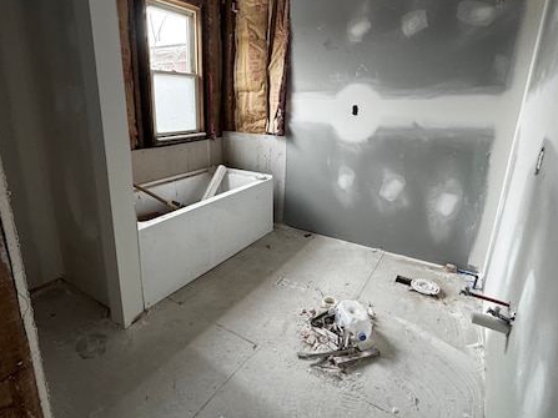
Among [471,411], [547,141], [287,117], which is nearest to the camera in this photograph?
[547,141]

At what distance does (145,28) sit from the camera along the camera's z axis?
2.50m

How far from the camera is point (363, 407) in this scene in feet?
5.17

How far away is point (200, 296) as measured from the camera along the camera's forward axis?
2252 millimetres

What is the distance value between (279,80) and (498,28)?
1.70 metres

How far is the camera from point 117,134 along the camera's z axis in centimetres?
160

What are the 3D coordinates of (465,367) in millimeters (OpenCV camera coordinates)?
(986, 841, 1837)

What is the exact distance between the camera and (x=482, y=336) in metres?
2.06

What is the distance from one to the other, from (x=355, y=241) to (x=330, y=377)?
1.60 meters

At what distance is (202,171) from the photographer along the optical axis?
11.2 feet

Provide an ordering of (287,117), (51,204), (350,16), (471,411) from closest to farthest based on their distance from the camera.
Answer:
(471,411) < (51,204) < (350,16) < (287,117)

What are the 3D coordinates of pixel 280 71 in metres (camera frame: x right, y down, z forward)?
(0.00, -1.33, 2.99)

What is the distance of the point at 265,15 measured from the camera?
295 centimetres

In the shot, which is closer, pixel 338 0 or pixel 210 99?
pixel 338 0

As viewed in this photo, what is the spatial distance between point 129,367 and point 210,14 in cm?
310

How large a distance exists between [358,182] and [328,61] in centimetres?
112

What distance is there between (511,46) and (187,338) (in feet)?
9.22

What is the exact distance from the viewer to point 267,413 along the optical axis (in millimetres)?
1499

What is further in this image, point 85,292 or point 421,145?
point 421,145

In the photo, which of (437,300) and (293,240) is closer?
(437,300)

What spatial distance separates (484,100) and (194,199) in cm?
266

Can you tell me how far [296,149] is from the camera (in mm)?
3200

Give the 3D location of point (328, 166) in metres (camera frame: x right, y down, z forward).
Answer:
(0.47, -0.42, 3.08)
